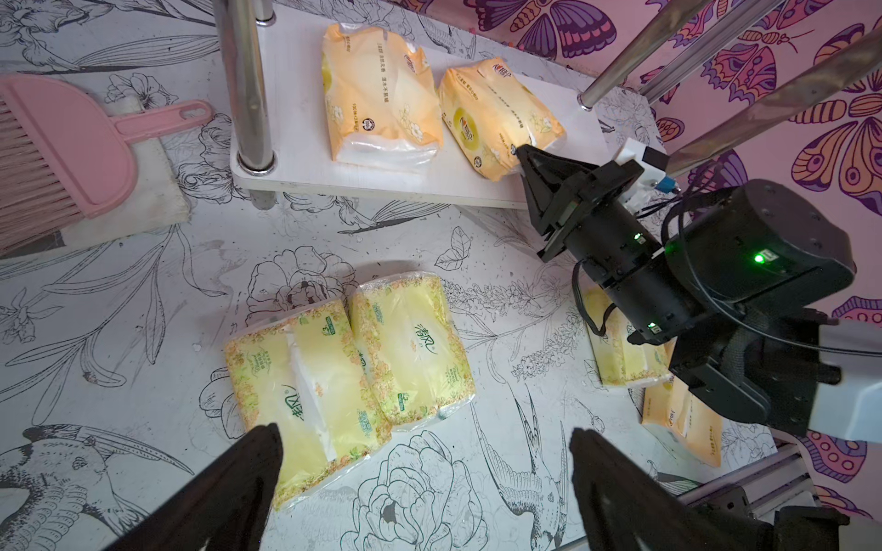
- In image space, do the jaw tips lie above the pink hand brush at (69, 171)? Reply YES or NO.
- NO
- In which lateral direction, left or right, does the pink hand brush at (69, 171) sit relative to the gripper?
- Left
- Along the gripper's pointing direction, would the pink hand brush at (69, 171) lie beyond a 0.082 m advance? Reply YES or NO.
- YES
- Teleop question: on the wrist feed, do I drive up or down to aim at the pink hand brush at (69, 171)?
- Up
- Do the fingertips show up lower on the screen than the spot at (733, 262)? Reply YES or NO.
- YES
